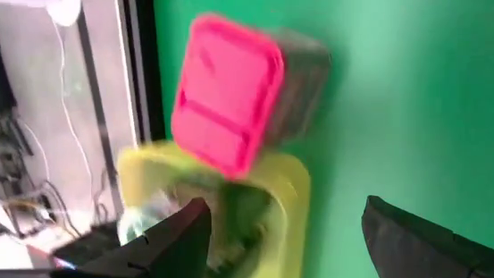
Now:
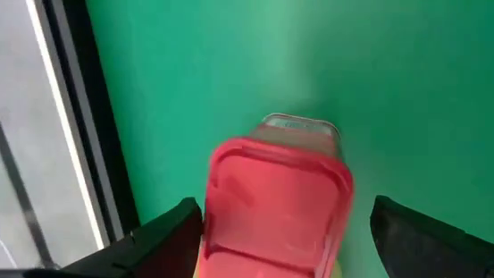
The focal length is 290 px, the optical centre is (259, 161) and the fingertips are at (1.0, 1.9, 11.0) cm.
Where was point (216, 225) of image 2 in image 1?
[188, 84]
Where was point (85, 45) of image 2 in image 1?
out of view
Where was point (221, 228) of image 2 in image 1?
[191, 87]
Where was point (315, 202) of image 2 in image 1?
[253, 76]
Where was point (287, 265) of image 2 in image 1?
[230, 124]
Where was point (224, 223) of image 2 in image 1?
[194, 83]
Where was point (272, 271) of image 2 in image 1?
[220, 127]
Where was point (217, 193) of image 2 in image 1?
[193, 59]
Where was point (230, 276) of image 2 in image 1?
[192, 126]
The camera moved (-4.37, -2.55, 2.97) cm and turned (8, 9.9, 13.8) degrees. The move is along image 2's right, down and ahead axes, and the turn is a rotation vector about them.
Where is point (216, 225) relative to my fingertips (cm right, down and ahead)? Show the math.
Match in image 1: (188, 84)
Lens distortion: small
Corrected for the turn = (188, 84) rotated by (-8, -9.9, -13.8) degrees = (122, 148)
Disparity in x = 122 - 216 = -94 px
Pixels from centre = 122 - 259 = -137 px
Depth = (focal length × move right - pixels from centre × move ahead) / disparity = (290 × (-4.37) - (-137) × 2.97) / (-94) = (-1267.3 - (-406.89)) / (-94) = -860.41 / (-94) = 9.2 cm
Right of the camera = (x - centre x) × depth / focal length = (216 - 259) × 9.2 / 290 = -1.4 cm
Down from the camera = (y - centre y) × depth / focal length = (225 - 161) × 9.2 / 290 = 2.0 cm
Offset = (right, down, depth) - fingertips = (-1.4, 2.0, 9.2) - (1.0, 1.9, 11.0) = (-2.4, 0.1, -1.8) cm
Between the fingers? maybe
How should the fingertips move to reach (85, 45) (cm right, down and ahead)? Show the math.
Match in image 1: out of view, so can't triangulate
Depth ≈ 16.8 cm
Right of the camera = (x - centre x) × depth / focal length = (85 - 259) × 16.8 / 290 = -10.1 cm
Down from the camera = (y - centre y) × depth / focal length = (45 - 161) × 16.8 / 290 = -6.7 cm
Offset = (right, down, depth) - fingertips = (-10.1, -6.7, 16.8) - (1.0, 1.9, 11.0) = (-11.1, -8.6, 5.8) cm
Between the fingers? no
